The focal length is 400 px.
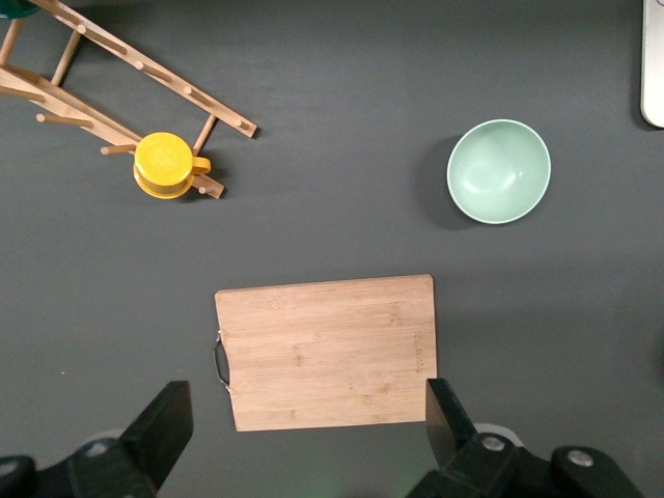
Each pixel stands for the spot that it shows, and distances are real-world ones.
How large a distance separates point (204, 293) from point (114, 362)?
0.656 feet

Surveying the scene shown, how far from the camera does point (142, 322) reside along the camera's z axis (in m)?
0.64

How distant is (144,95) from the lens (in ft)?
1.88

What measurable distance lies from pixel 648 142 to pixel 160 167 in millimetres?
660

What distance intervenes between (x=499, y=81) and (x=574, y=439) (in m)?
0.58

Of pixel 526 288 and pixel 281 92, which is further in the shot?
pixel 526 288

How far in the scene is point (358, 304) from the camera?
1.996 feet

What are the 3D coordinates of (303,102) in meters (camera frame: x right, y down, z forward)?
(-0.045, -0.214, 0.569)

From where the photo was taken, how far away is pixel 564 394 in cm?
64.0

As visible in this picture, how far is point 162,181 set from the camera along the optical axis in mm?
484

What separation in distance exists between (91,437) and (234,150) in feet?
1.80

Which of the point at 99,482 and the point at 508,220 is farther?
the point at 508,220

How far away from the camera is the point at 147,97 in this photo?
57.4 centimetres

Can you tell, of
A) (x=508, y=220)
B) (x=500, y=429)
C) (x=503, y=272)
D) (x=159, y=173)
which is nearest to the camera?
(x=159, y=173)

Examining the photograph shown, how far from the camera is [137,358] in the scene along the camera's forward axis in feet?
2.15

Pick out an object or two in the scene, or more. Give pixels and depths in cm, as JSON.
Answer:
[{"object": "wooden cutting board", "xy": [327, 354], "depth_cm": 62.6}, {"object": "mint bowl", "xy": [498, 171], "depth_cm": 56.6}]

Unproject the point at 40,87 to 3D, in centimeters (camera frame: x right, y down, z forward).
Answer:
(-40.6, -22.9, 55.0)

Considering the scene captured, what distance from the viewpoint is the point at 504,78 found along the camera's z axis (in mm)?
553
